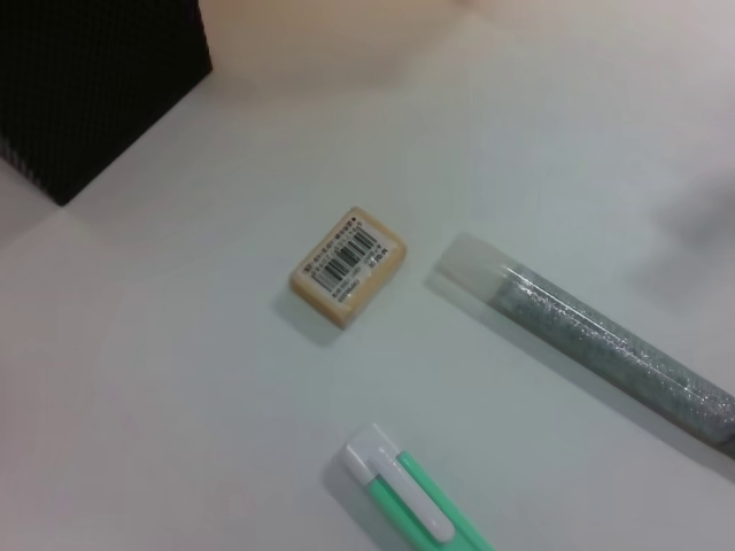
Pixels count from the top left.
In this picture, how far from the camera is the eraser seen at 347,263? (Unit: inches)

8.5

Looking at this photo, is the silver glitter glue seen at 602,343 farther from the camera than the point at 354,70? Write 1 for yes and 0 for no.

0

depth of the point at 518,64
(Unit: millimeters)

261

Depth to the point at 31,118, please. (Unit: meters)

0.190

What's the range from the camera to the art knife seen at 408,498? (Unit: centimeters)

19.5

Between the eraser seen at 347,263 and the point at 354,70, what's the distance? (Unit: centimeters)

8.2

